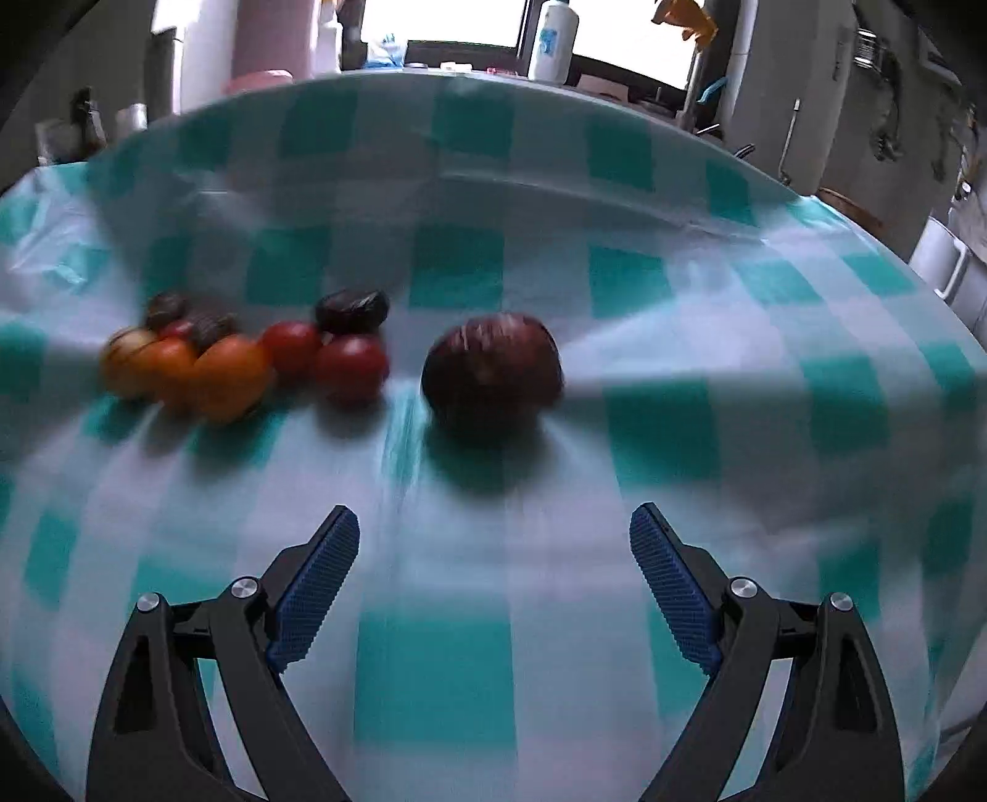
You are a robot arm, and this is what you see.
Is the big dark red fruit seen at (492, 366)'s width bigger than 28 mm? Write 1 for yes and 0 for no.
1

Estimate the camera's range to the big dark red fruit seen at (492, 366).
Roughly 157 mm.

